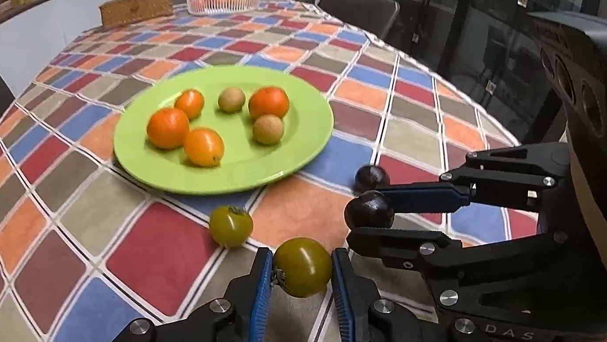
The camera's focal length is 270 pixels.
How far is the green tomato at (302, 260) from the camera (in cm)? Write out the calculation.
Actual size: about 2.7 cm
Opposite edges: (299, 298), (304, 237)
Apparent size = sqrt((304 - 299)^2 + (298 - 237)^2) = 61 px
Depth = focal length * actual size / apparent size = 270 * 2.7 / 61 = 12.0 cm
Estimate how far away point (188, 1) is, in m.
0.64
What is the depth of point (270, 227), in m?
0.19
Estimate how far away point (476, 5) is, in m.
0.92
